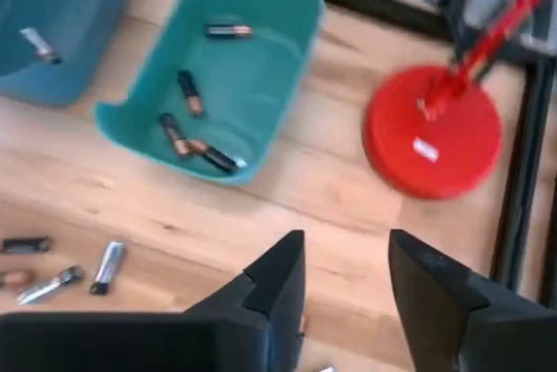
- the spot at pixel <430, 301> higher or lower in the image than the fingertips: lower
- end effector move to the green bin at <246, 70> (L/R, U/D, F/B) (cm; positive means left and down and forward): [8.5, -4.8, 29.4]
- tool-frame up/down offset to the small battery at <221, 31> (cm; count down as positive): -8.8
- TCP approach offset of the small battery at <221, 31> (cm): 30.6
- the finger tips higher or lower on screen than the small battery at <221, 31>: lower
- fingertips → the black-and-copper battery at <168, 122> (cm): 29.4
